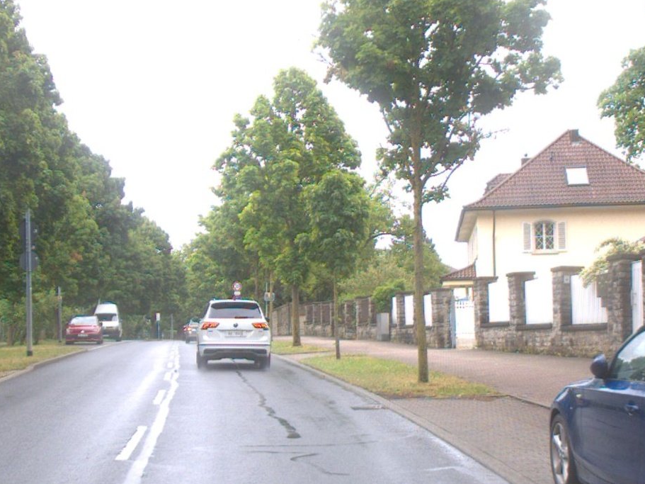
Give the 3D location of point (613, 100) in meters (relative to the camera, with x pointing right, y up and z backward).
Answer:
(6.31, 2.91, -24.97)

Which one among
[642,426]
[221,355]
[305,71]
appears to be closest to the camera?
[642,426]

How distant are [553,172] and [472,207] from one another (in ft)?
17.0

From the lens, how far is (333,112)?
138 feet

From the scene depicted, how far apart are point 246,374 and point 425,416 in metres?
10.4

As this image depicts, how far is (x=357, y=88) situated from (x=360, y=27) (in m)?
1.77

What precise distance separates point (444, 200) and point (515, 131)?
1.84 meters

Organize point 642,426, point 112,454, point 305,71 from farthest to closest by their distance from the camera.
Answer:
point 305,71, point 112,454, point 642,426

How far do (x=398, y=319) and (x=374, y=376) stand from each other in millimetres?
23222

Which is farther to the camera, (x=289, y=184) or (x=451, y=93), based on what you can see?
(x=289, y=184)

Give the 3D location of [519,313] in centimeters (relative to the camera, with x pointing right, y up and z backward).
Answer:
(507, -176, -2950)

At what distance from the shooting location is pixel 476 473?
10.0 m

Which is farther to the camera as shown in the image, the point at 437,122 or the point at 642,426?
the point at 437,122

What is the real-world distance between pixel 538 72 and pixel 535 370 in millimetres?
5280

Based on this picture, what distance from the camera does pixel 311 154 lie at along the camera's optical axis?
40196mm

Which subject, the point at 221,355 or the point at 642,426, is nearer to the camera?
the point at 642,426

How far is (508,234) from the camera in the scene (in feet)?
196

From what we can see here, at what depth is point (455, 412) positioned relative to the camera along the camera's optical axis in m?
15.5

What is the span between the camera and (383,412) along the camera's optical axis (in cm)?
1604

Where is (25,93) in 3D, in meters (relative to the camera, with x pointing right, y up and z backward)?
(-7.45, 3.52, -28.74)

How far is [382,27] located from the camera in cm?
1986

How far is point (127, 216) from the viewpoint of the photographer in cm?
8002

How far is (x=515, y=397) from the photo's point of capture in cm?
1722
